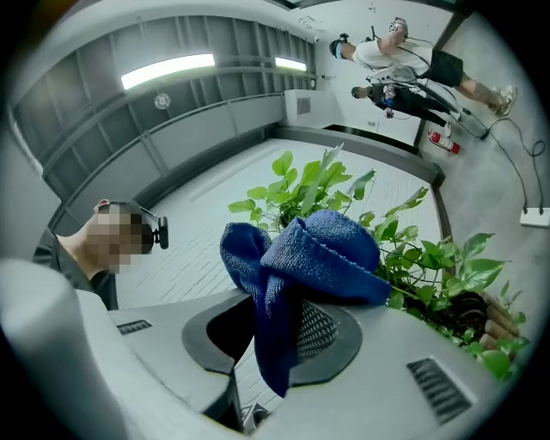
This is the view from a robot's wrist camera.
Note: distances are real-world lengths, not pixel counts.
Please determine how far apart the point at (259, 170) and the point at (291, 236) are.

Roughly 1.921 metres

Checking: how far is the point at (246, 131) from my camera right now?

Roughly 2.156 metres

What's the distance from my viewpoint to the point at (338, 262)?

Roughly 0.072 metres

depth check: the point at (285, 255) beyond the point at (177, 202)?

No

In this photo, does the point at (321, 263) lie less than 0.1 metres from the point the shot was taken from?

Yes

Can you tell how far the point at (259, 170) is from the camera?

Roughly 1.850 metres

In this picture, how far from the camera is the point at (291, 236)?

Roughly 0.084 metres

